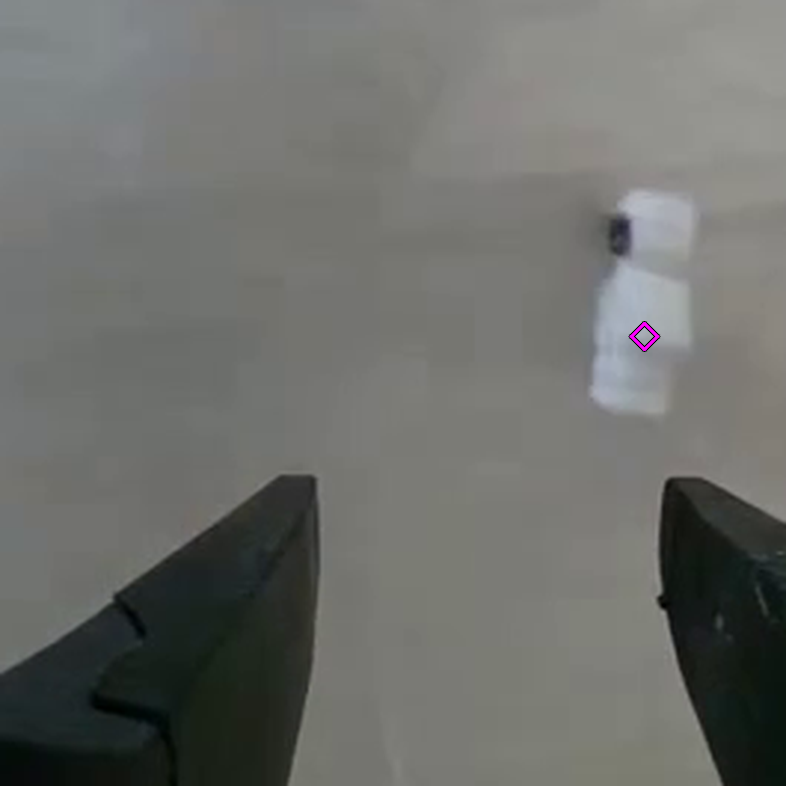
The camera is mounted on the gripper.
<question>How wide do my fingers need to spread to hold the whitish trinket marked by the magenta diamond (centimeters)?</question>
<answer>1.6</answer>
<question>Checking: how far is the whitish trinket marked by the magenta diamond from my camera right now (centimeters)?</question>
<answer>16.3</answer>
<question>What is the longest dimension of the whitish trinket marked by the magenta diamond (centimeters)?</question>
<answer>3.8</answer>
